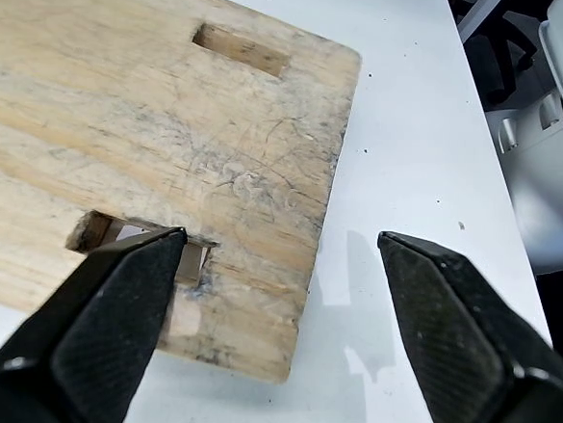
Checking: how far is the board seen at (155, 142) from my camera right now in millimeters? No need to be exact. 104
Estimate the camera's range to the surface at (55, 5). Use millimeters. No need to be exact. 119
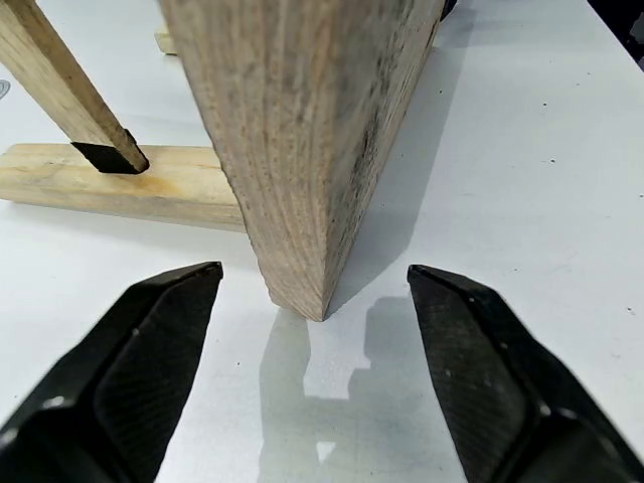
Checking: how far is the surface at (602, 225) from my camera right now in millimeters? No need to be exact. 145
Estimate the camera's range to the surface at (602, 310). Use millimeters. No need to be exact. 126
